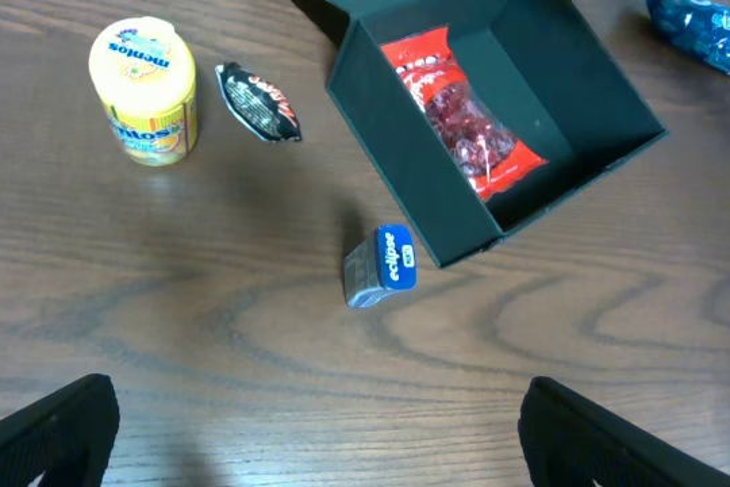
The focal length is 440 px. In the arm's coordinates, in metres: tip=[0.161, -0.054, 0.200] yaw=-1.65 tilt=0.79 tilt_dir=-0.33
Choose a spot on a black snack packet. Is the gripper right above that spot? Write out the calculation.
Black snack packet: at (256, 102)
Spot straight below the gripper: (235, 387)
Gap right in the image ≈ 0.001 m
Gap up in the image ≈ 0.208 m
Image right, in the arm's axes = (cos(yaw), sin(yaw)) = (cos(-1.65), sin(-1.65)) = (-0.079, -0.997)
Image up, in the arm's axes = (-sin(yaw), cos(yaw)) = (0.997, -0.079)
Move = gap right × image right + gap up × image up = 0.001 × (-0.079, -0.997) + 0.208 × (0.997, -0.079) = (0.207, -0.017) m
Target = tip + move = (0.161, -0.054) + (0.207, -0.017) = (0.368, -0.071) m
Distance to move = √(0.207² + (-0.017)²) = 0.208 m
Lined up (within 0.02 m)? 0.208 ≥ 0.02, so no
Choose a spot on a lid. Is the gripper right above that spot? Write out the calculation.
Lid: at (142, 65)
Spot straight below the gripper: (235, 387)
Gap right in the image ≈ -0.068 m
Gap up in the image ≈ 0.167 m
Image right, in the arm's axes = (cos(yaw), sin(yaw)) = (cos(-1.65), sin(-1.65)) = (-0.079, -0.997)
Image up, in the arm's axes = (-sin(yaw), cos(yaw)) = (0.997, -0.079)
Move = gap right × image right + gap up × image up = -0.068 × (-0.079, -0.997) + 0.167 × (0.997, -0.079) = (0.172, 0.055) m
Target = tip + move = (0.161, -0.054) + (0.172, 0.055) = (0.333, 0.001) m
Distance to move = √(0.172² + 0.055²) = 0.181 m
Lined up (within 0.02 m)? 0.181 ≥ 0.02, so no
